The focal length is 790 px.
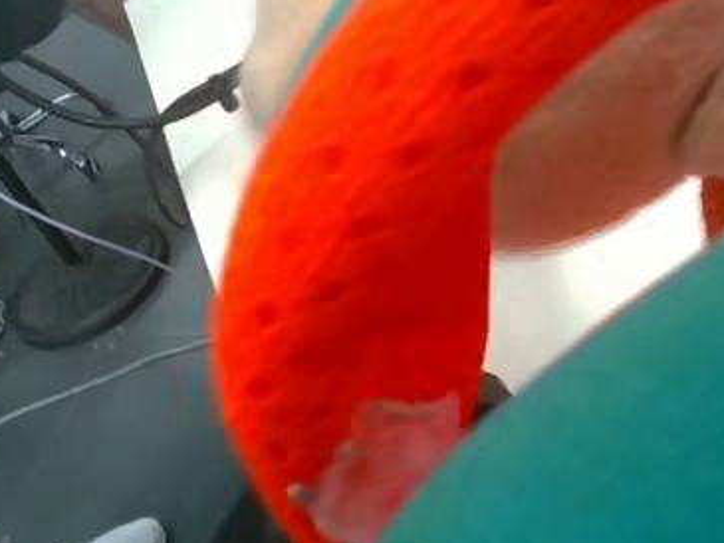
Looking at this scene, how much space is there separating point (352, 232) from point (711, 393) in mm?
27

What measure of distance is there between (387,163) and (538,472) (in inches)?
0.96

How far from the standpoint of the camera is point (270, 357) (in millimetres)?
60

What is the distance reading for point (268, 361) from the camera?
60 mm

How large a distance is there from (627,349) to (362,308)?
0.77 inches

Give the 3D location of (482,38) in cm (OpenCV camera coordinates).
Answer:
(0.9, -1.6, 5.7)

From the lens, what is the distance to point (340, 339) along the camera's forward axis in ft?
0.198

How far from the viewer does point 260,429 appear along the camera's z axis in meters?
0.061

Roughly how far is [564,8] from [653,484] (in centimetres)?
3.3

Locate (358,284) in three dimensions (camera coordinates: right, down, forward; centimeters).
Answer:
(0.0, 0.1, 6.0)

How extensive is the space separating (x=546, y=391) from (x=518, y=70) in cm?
2.4

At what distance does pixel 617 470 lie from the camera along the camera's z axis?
0.049m

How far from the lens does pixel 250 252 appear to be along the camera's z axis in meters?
0.059

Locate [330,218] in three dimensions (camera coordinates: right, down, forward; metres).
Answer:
(-0.002, -0.004, 0.059)

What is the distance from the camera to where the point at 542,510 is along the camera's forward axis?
0.164 feet

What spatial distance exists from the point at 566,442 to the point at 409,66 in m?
0.029

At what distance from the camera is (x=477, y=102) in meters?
0.059

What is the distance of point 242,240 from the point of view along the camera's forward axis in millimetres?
59
